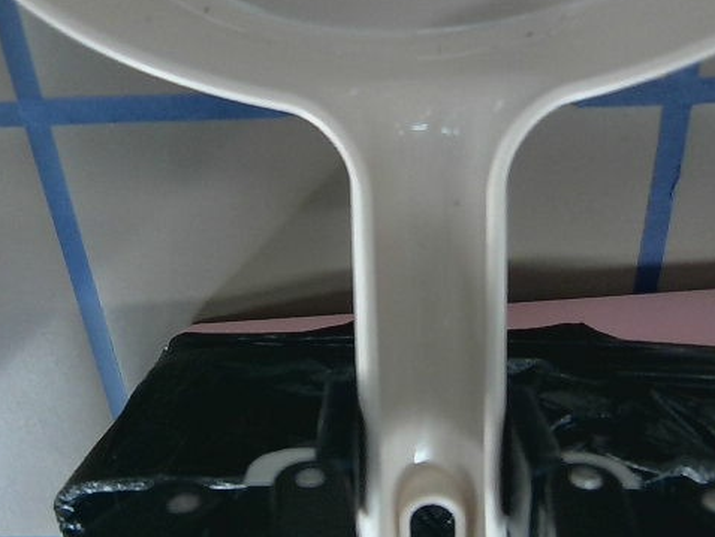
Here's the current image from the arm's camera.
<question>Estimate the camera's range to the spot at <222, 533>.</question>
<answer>9.9 cm</answer>
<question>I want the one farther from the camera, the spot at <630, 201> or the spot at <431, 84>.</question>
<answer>the spot at <630, 201></answer>
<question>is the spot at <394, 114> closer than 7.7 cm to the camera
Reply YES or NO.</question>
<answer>NO</answer>
